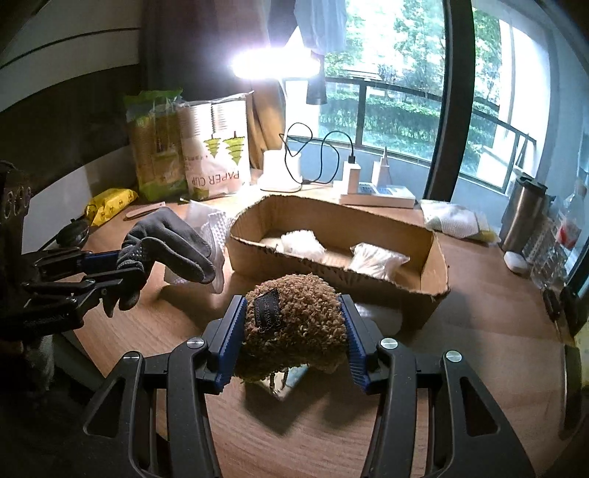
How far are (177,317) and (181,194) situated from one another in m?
0.347

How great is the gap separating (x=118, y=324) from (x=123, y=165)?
0.499 metres

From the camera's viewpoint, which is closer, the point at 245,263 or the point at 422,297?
the point at 422,297

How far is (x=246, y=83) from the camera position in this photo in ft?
1.466

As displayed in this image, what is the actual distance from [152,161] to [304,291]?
18.97 inches

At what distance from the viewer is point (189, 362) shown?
64 mm

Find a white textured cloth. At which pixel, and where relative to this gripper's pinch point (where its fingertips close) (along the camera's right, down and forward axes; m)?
(213, 235), offset (-0.085, -0.042, 0.108)

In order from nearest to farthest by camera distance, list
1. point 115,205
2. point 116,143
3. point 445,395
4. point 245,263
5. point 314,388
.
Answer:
point 445,395, point 314,388, point 245,263, point 115,205, point 116,143

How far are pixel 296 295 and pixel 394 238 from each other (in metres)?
0.244

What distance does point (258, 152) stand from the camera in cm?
58.4

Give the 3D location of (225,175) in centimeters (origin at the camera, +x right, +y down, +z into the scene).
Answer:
(-13.9, -13.9, 45.6)

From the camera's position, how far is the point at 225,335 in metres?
0.084

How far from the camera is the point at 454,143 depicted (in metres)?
0.424

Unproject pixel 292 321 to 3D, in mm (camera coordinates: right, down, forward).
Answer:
(0, 37, 99)

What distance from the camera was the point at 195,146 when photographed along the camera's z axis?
0.401m

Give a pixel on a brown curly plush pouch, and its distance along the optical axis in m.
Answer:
(294,327), 0.098 m

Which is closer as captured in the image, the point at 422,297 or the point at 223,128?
the point at 422,297

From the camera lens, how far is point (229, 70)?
423 millimetres

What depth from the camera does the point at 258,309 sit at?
11.0 centimetres
